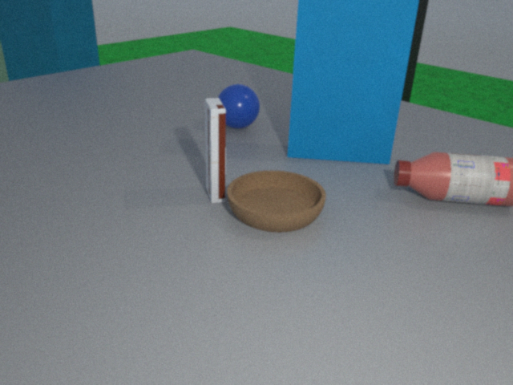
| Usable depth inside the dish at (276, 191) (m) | 0.018 m |
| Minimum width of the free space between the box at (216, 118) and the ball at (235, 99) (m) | 0.171 m |
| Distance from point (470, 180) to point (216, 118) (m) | 0.283 m |
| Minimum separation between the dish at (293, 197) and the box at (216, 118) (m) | 0.005 m |
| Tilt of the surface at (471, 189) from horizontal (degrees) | 89° |
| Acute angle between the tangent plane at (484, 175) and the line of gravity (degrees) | 35° |
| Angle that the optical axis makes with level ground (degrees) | 28° |
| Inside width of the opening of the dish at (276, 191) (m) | 0.096 m |
